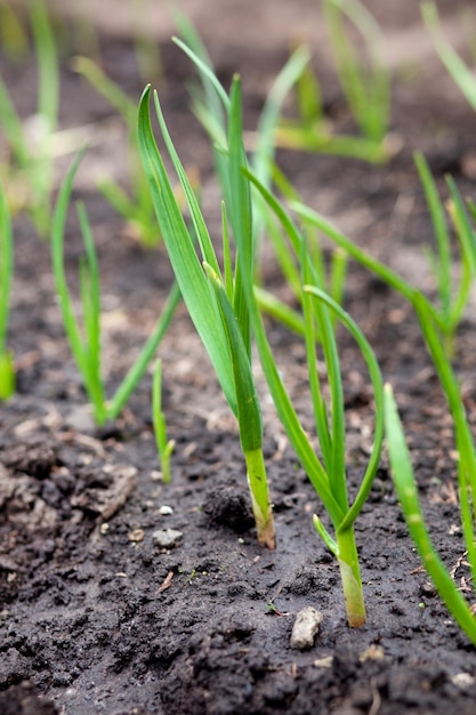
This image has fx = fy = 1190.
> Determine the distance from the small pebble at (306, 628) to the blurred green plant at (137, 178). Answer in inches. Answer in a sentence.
Measured in 3D, the distance from the small pebble at (306, 628) to the blurred green plant at (137, 178) is 15.8 inches.
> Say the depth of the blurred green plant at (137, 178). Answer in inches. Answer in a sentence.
The range from the camera to the blurred green plant at (137, 178) is 29.0 inches.
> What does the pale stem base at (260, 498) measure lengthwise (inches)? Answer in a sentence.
The longest measurement of the pale stem base at (260, 498) is around 1.4 inches.
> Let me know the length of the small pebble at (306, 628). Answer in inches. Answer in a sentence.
The longest visible dimension of the small pebble at (306, 628) is 0.6 inches.
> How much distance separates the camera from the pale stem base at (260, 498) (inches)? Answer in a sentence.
By my estimate, the pale stem base at (260, 498) is 17.4 inches from the camera.
